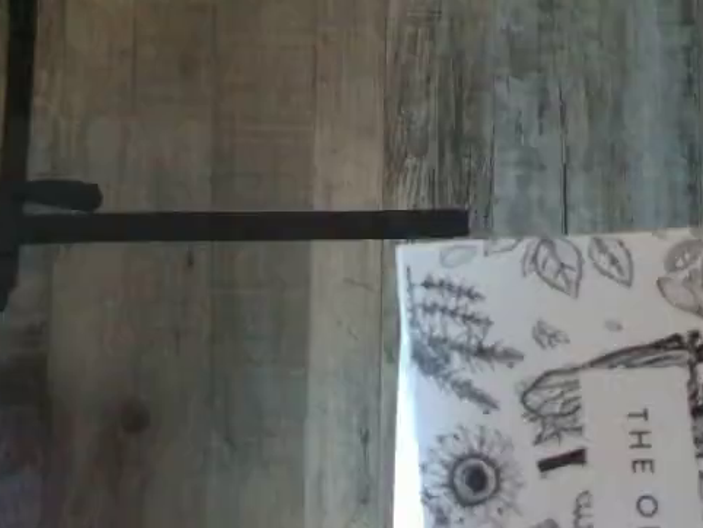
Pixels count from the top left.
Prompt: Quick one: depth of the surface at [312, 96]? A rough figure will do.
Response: Along the camera's viewing axis, the surface at [312, 96] is 58cm out.

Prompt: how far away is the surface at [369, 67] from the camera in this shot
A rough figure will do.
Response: Seen from the camera, the surface at [369, 67] lies at a depth of 58cm.

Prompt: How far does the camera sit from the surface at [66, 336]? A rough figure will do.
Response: In this image, the depth of the surface at [66, 336] is roughly 58cm.

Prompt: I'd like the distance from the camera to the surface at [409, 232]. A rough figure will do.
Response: The photo places the surface at [409, 232] at a depth of 57cm.

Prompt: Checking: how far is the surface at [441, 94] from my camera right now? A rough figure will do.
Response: The camera sees the surface at [441, 94] at a depth of 58cm.

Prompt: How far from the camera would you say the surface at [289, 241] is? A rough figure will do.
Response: From the viewpoint of this photo, the surface at [289, 241] is 58cm away.

